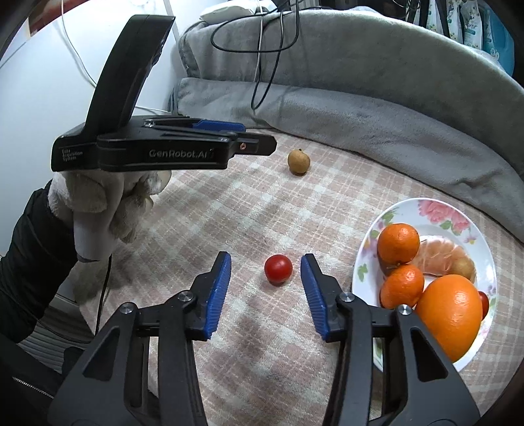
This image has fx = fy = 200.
**Question:** Based on the image, is the red cherry tomato at pixel x=277, y=269 more than 14 mm across?
A: Yes
B: No
**Answer:** A: Yes

**Question:** camera frame: the location of the flowered plate at pixel x=422, y=210 relative to the red cherry tomato at pixel x=277, y=269, as left/right, up/down, forward/back distances?
A: left by 151 mm, down by 49 mm, back by 7 mm
B: right by 151 mm, down by 49 mm, back by 7 mm
C: right by 151 mm, up by 49 mm, back by 7 mm
D: left by 151 mm, up by 49 mm, back by 7 mm
**Answer:** C: right by 151 mm, up by 49 mm, back by 7 mm

